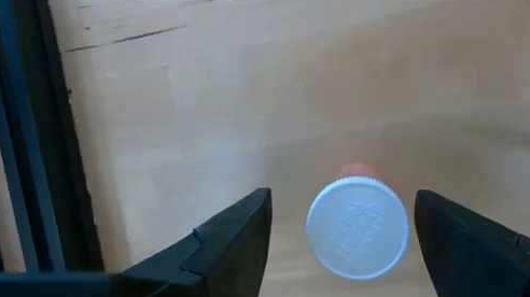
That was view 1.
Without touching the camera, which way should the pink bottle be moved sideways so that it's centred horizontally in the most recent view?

left

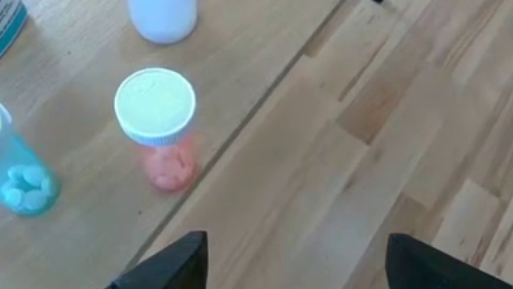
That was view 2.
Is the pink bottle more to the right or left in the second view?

left

